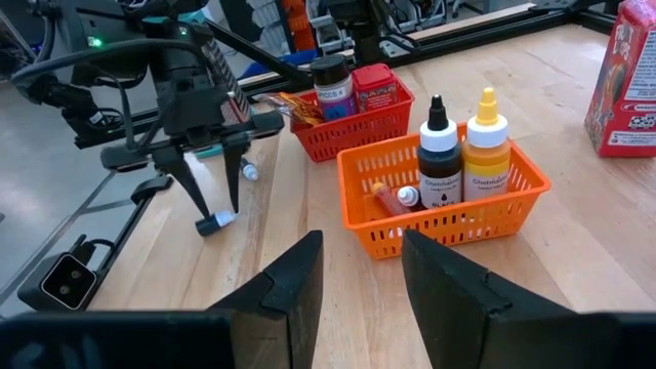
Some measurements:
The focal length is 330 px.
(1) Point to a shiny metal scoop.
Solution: Not in this picture
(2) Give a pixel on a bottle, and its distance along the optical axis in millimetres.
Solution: (212, 219), 366 millimeters
